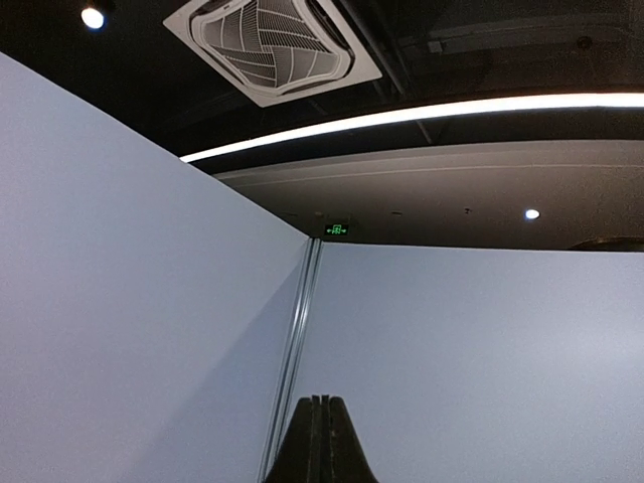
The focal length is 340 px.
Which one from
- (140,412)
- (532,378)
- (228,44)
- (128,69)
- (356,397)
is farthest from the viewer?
(128,69)

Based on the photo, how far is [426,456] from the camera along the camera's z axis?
1.947ft

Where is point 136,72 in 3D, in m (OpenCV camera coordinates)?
(-1.760, -1.583, 2.734)

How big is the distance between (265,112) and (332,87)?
3.827ft

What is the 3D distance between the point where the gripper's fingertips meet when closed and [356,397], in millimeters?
708

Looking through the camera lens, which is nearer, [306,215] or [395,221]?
[395,221]

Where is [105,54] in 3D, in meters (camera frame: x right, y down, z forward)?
(-2.007, -1.712, 2.481)

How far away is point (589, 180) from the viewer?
75.62 inches

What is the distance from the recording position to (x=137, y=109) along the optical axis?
123.59 inches

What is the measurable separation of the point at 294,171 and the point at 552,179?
6.914 feet

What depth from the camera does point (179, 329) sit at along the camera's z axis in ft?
1.888

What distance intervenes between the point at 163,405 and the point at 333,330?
0.432 metres

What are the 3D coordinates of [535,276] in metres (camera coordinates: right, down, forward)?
(0.446, 0.081, 0.606)

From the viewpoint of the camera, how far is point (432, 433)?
1.991 ft

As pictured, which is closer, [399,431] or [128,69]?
[399,431]

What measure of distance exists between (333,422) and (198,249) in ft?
1.909

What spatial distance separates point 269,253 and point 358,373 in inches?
13.60

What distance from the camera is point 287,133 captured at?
234.5 centimetres

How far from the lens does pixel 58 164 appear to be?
1.267ft

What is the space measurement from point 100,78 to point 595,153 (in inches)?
167.38

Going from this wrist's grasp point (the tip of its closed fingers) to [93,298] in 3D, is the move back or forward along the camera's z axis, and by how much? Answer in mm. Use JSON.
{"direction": "forward", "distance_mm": 346}

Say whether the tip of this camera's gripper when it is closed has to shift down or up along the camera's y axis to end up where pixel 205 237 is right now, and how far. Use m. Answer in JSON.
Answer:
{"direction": "up", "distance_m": 0.050}

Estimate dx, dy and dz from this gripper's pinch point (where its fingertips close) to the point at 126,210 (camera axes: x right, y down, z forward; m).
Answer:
(-0.305, -0.093, 0.392)

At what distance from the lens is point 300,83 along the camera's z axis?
1886mm

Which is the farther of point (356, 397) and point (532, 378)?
point (356, 397)

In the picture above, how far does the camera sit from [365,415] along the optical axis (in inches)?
27.42

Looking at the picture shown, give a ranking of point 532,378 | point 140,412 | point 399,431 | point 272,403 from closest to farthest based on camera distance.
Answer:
point 140,412, point 532,378, point 399,431, point 272,403
